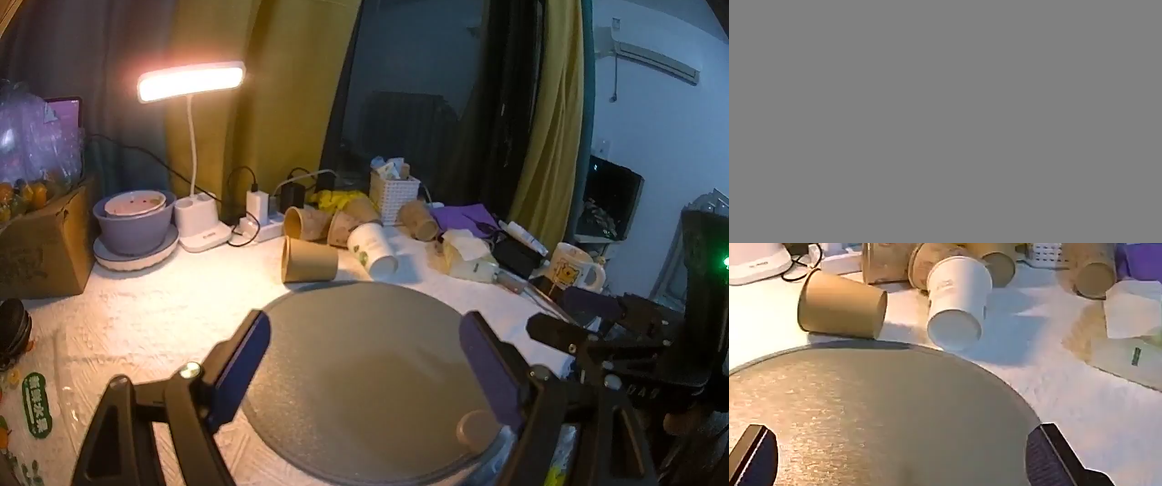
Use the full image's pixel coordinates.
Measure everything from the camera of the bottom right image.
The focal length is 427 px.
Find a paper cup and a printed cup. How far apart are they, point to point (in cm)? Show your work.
Paper cup: at (842, 304), depth: about 40.7 cm
Printed cup: at (957, 301), depth: about 38.8 cm
Difference across the image: about 10.8 cm
Depth difference = 40.7 - 38.8 = 1.9 cm
Straight-line distance = sqrt(difference across the image^2 + depth difference^2) = sqrt(10.8^2 + 1.9^2) = 11.0 cm
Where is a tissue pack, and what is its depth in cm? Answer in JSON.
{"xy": [1140, 327], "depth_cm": 32.7}
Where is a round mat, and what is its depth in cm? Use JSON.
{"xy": [838, 452], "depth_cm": 29.0}
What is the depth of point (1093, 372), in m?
0.363
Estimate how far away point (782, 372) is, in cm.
37.2
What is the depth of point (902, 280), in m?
0.522
